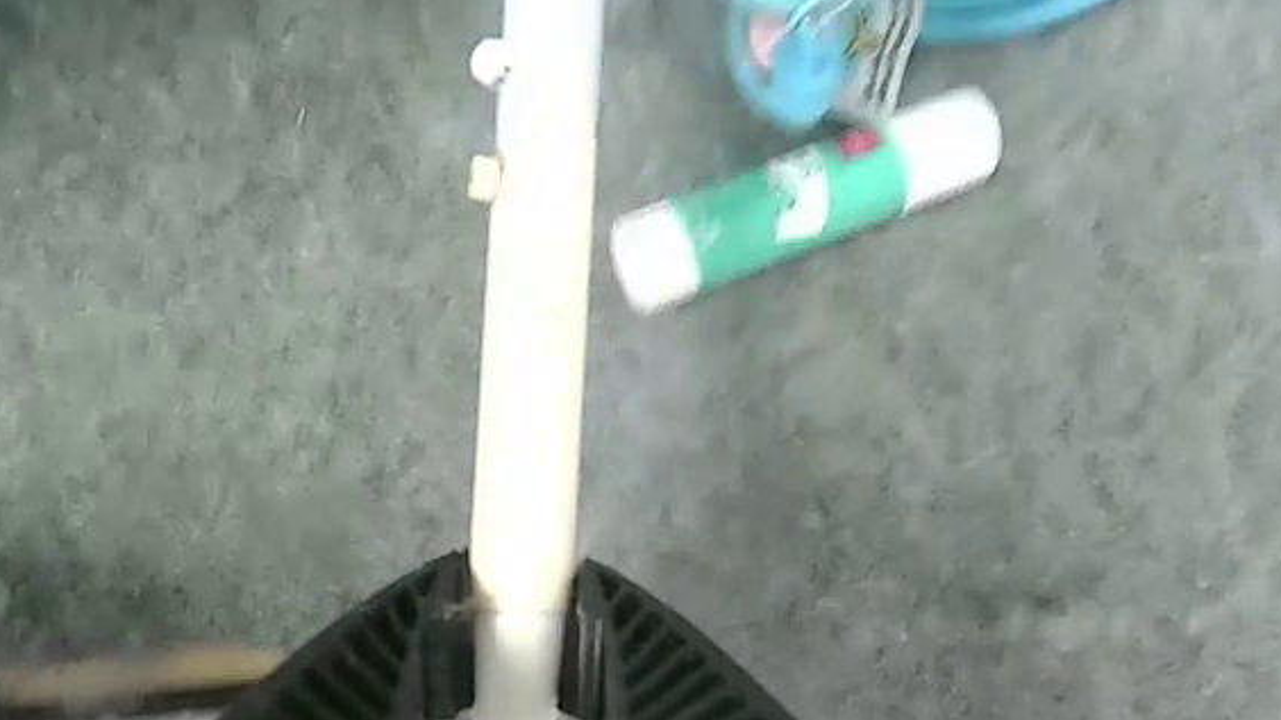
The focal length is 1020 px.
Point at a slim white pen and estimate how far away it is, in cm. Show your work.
Pixel: (534, 271)
Edges: (484, 311), (586, 317)
Span in the image = sqrt((586 - 484)^2 + (317 - 311)^2) = 102 px
True span ≈ 1.3 cm
Distance from the camera = focal length * true span / span in the image = 1020 * 1.3 / 102 = 13.0 cm
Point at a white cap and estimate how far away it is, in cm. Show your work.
Pixel: (952, 146)
Edges: (905, 162), (1000, 124)
Span in the image = sqrt((1000 - 905)^2 + (162 - 124)^2) = 102 px
True span ≈ 2.4 cm
Distance from the camera = focal length * true span / span in the image = 1020 * 2.4 / 102 = 24.0 cm
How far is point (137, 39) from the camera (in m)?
0.209
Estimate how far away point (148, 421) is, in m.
0.220
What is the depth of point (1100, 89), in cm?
24.0
